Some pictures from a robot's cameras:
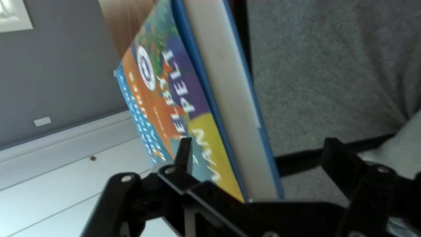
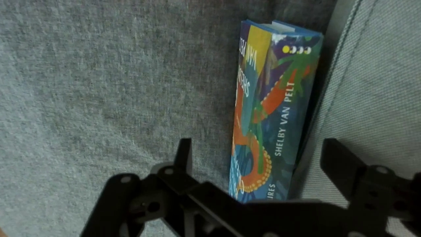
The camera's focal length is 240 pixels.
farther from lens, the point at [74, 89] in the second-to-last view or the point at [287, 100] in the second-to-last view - the point at [74, 89] in the second-to-last view
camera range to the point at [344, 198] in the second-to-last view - 72.9cm
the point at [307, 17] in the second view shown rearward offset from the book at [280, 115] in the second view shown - 8.7cm
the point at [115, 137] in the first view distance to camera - 258.2cm
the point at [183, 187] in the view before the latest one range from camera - 9.9cm
